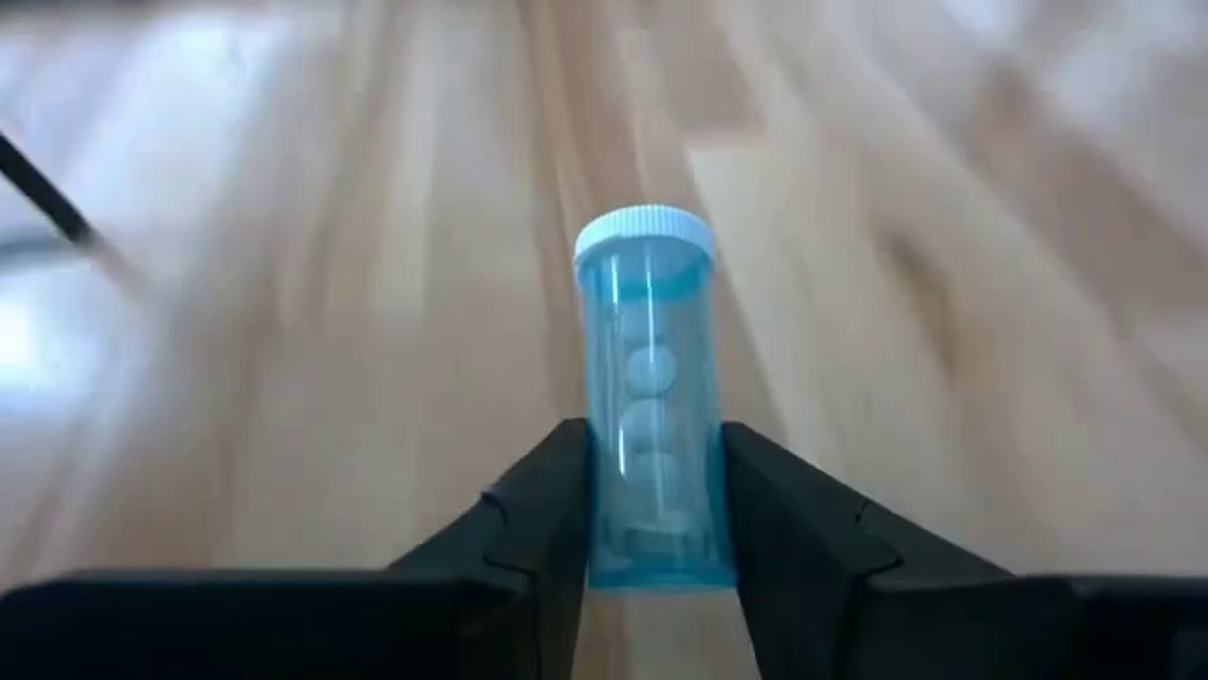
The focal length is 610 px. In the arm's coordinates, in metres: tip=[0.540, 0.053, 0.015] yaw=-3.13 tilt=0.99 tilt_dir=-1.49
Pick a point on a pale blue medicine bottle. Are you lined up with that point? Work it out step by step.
Pale blue medicine bottle: at (650, 378)
Going straight down, the gripper lands at: (664, 451)
Gap right in the picture: about -0.002 m
Gap up in the picture: about 0.004 m
Picture right, in the arm's axes = (cos(yaw), sin(yaw)) = (cos(-3.13), sin(-3.13)) = (-1.000, -0.012)
Picture up, in the arm's axes = (-sin(yaw), cos(yaw)) = (0.012, -1.000)
Move = gap right * picture right + gap up * picture up = -0.002 * (-1.000, -0.012) + 0.004 * (0.012, -1.000) = (0.002, -0.004) m
Target = tip + move = (0.540, 0.053) + (0.002, -0.004) = (0.542, 0.049) m
Length of the move = sqrt(0.002^2 + (-0.004)^2) = 0.004 m
Lined up (within 0.02 m)? 0.004 < 0.02, so yes
